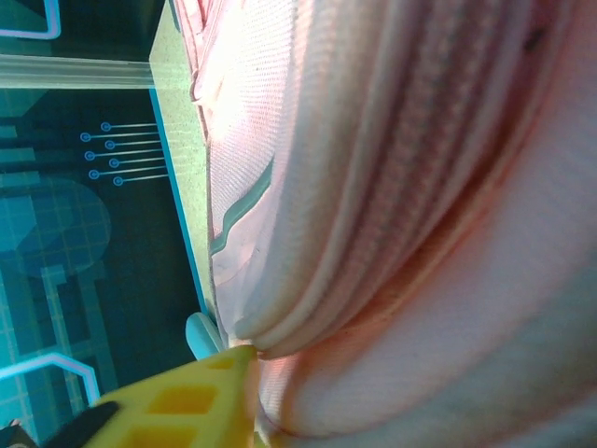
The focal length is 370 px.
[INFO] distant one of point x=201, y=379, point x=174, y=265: Point x=174, y=265
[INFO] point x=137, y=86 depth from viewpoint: 28.7 inches
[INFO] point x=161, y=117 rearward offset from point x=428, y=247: 26.0 inches
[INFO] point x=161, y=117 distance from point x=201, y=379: 29.6 inches
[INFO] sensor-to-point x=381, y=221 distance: 2.7 inches
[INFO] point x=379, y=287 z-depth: 3.0 inches
